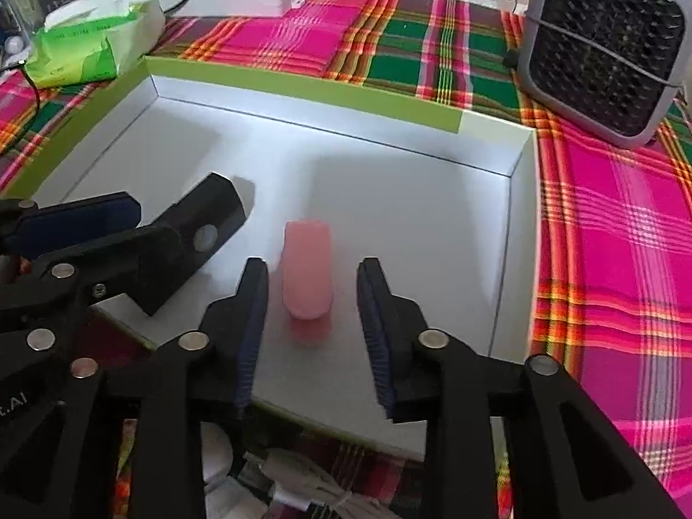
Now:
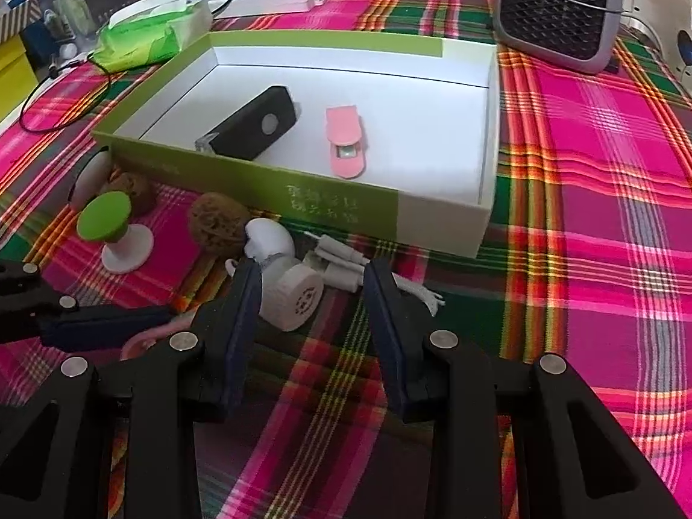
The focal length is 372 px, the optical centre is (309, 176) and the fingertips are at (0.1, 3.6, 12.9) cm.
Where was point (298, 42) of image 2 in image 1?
[262, 85]
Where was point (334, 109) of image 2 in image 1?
[298, 226]
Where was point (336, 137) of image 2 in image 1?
[295, 300]
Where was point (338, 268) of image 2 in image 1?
[286, 490]
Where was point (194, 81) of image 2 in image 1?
[128, 121]
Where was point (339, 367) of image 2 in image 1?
out of view
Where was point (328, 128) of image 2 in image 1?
[285, 269]
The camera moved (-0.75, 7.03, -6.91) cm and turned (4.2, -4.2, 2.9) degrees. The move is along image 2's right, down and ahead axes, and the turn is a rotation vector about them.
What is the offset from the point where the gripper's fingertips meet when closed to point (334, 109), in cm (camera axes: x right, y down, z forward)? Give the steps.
Match in image 1: (298, 226)
Lens distortion: small
Corrected for the turn = (298, 226) rotated by (-4.2, 4.2, -2.9) degrees = (329, 254)
Disparity in y = 254 - 109 = 145 px
Pixels from centre = 254 - 176 = 78 px
Depth = (focal length * move down - pixels from centre * move ahead) / disparity = (372 * 7.03 - 78 * (-6.91)) / 145 = (2615.16 - (-538.98)) / 145 = 3154.14 / 145 = 21.8 cm
Right of the camera = (x - centre x) * depth / focal length = (334 - 309) * 21.8 / 372 = 1.5 cm
Down from the camera = (y - centre y) * depth / focal length = (109 - 176) * 21.8 / 372 = -3.9 cm
Offset = (right, down, depth) - fingertips = (1.5, -3.9, 21.8) - (0.1, 3.6, 12.9) = (1.4, -7.5, 8.9) cm
Between the fingers? no
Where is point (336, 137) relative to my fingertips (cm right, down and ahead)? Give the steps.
Match in image 1: (295, 300)
Lens distortion: small
Corrected for the turn = (295, 300) rotated by (-4.2, 4.2, -2.9) degrees = (329, 331)
Disparity in y = 331 - 137 = 194 px
Pixels from centre = 331 - 176 = 155 px
Depth = (focal length * move down - pixels from centre * move ahead) / disparity = (372 * 7.03 - 155 * (-6.91)) / 194 = (2615.16 - (-1071.05)) / 194 = 3686.21 / 194 = 19.0 cm
Right of the camera = (x - centre x) * depth / focal length = (336 - 309) * 19.0 / 372 = 1.4 cm
Down from the camera = (y - centre y) * depth / focal length = (137 - 176) * 19.0 / 372 = -2.0 cm
Offset = (right, down, depth) - fingertips = (1.4, -2.0, 19.0) - (0.1, 3.6, 12.9) = (1.3, -5.6, 6.1) cm
Between the fingers? no
